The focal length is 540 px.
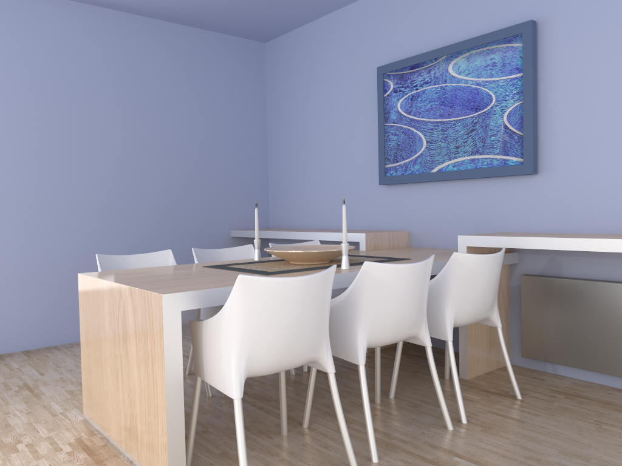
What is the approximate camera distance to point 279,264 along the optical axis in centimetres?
289

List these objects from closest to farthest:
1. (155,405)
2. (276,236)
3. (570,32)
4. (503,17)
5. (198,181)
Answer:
(155,405)
(570,32)
(503,17)
(276,236)
(198,181)

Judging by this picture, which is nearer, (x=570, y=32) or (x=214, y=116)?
(x=570, y=32)

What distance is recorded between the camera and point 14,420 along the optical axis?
2.66 m

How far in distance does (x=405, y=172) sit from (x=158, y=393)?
257cm

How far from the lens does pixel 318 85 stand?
15.7 ft

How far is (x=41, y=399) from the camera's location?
296cm

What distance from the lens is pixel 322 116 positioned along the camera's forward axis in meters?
4.75

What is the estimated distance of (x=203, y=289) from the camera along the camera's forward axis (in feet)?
6.51

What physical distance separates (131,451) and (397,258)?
1.66 metres

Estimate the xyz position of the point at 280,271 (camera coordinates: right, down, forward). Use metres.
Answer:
(-0.14, 0.18, 2.51)

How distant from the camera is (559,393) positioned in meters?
2.87

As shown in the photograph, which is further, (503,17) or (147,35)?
(147,35)

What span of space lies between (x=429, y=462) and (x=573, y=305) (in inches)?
56.9

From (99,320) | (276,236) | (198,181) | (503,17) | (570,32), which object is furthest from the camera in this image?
(198,181)

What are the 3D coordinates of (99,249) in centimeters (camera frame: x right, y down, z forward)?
(-173, 14, 439)

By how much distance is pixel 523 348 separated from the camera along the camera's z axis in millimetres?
3273

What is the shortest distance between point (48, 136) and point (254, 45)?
2.17 m

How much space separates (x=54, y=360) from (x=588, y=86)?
3816 mm

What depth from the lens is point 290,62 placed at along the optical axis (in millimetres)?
5080

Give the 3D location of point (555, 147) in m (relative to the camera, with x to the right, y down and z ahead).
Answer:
(1.43, -0.50, 3.15)

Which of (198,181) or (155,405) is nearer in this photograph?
(155,405)

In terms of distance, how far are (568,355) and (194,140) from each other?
3.49 metres
